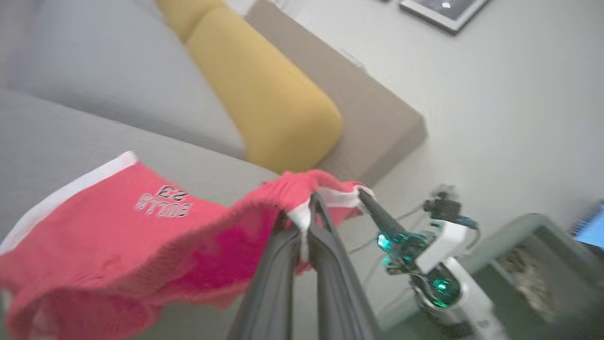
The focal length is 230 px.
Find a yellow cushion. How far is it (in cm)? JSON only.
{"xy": [284, 114], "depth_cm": 85.6}
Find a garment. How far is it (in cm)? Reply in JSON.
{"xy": [122, 247], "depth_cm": 23.4}
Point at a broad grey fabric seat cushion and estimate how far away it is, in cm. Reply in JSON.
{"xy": [107, 65], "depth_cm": 60.1}
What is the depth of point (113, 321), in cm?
19.4
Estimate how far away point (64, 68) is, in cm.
48.3
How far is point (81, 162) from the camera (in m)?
0.302
